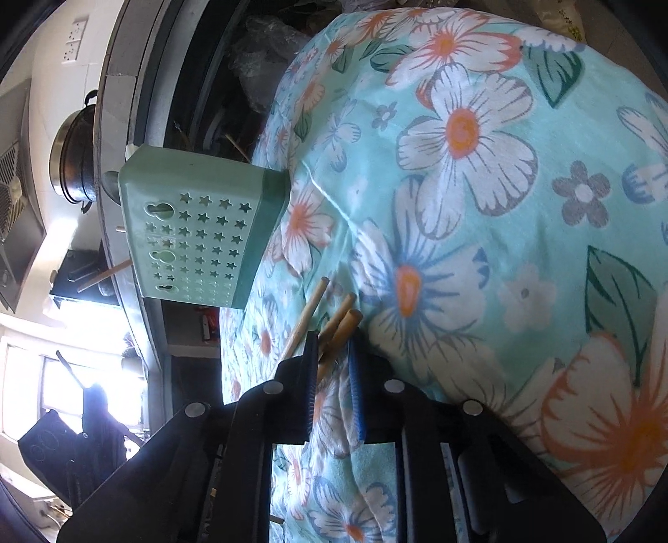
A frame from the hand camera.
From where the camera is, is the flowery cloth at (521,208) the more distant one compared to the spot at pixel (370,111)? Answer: no
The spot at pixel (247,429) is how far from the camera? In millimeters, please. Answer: 60 mm
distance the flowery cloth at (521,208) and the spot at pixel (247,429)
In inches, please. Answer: 3.9 in
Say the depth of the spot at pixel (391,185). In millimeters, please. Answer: 99 mm
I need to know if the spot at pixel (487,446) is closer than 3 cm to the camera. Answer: no
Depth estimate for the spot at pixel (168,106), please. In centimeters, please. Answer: 26.6 cm
